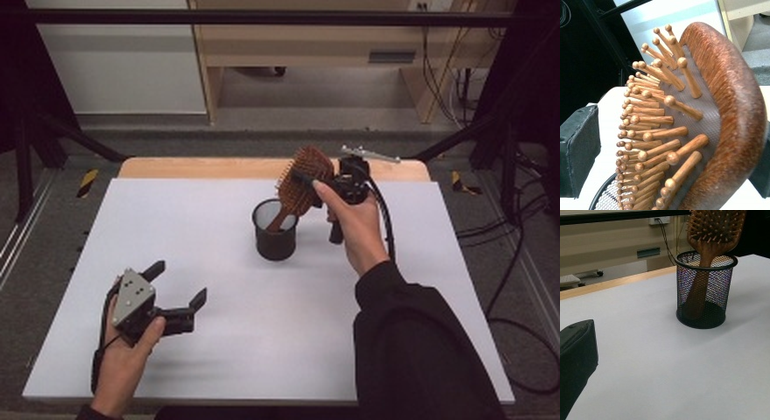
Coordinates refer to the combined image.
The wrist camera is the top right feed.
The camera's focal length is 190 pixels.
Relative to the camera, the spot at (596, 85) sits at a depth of 4.8 ft.
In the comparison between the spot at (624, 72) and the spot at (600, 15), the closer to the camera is the spot at (600, 15).
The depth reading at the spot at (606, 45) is 4.4 ft.
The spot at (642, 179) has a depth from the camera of 0.2 ft.
